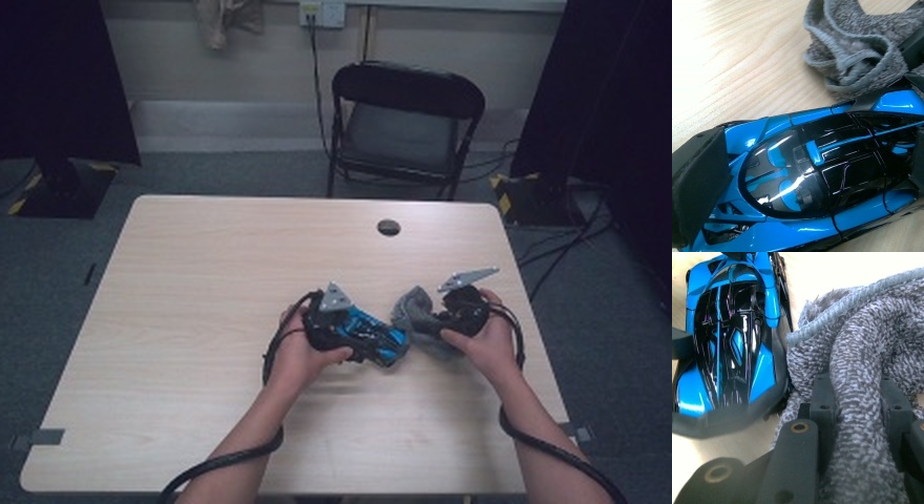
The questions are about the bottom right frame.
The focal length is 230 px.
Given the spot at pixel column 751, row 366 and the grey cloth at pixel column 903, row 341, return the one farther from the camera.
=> The spot at pixel column 751, row 366.
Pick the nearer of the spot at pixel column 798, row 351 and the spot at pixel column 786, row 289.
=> The spot at pixel column 798, row 351.
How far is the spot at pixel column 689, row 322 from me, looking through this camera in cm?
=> About 15.6 cm.
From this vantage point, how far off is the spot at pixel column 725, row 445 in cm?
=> About 14.3 cm.
